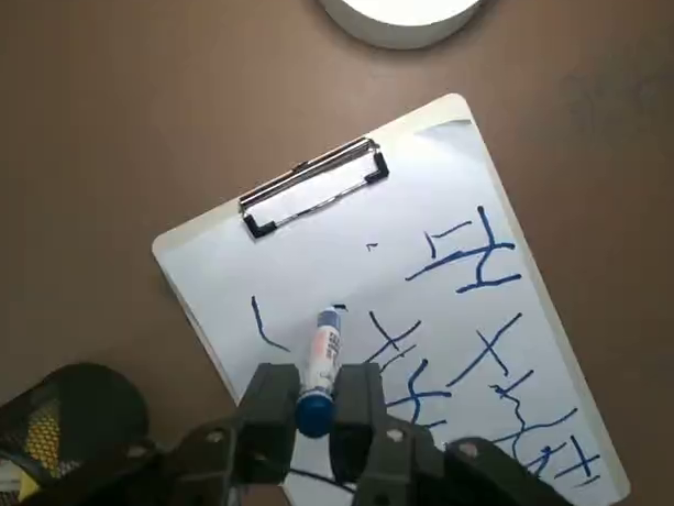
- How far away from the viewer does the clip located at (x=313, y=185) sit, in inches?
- ~10.6 in
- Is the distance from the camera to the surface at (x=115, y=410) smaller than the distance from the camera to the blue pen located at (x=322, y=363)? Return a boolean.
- False
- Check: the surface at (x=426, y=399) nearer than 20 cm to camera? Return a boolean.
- False
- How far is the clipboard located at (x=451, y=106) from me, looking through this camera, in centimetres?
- ~26.7 cm
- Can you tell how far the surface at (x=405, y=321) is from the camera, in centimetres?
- ~28.1 cm
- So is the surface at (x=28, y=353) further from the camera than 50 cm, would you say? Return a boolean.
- False
